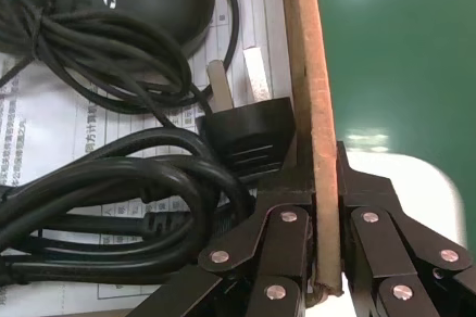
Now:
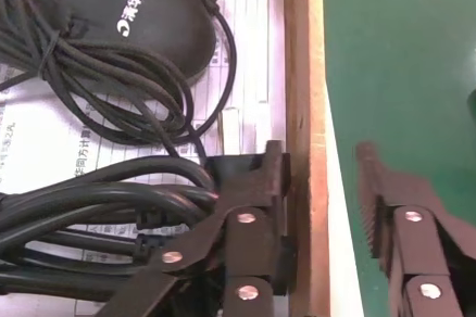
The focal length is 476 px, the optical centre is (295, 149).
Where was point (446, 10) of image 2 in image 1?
out of view
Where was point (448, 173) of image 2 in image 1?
out of view
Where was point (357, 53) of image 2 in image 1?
out of view
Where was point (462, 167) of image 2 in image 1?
out of view
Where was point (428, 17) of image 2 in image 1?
out of view
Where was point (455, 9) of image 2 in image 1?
out of view
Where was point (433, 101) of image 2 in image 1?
out of view
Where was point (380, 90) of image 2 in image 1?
out of view
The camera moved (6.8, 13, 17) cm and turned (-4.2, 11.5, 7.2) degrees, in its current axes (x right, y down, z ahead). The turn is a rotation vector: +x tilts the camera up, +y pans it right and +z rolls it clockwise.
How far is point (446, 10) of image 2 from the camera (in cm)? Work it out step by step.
Same point in image 1: out of view, so can't triangulate
Depth by eye: about 106.2 cm
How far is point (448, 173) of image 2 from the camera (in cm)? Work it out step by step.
Same point in image 1: out of view, so can't triangulate
Depth by eye: about 91.6 cm
